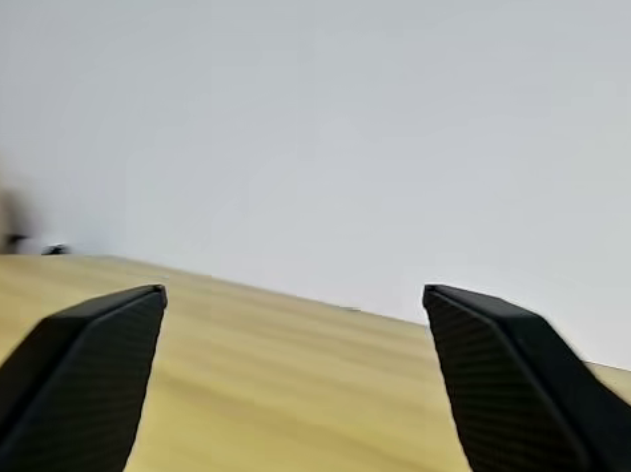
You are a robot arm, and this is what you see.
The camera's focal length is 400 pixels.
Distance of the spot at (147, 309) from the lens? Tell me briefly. Estimated at 3.5 in.
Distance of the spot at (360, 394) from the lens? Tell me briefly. Estimated at 15.6 in.
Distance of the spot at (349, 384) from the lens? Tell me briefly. Estimated at 16.3 in.
